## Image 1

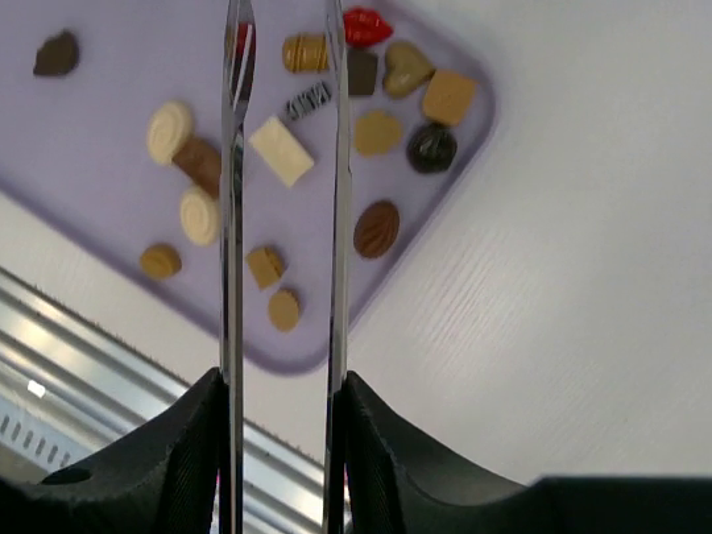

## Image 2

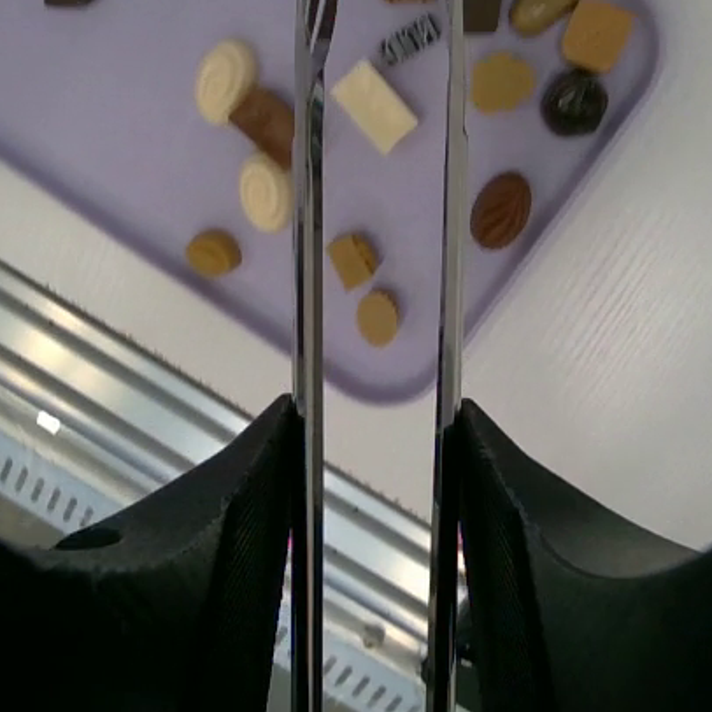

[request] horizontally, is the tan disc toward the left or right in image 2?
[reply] left
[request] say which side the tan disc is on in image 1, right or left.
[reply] left
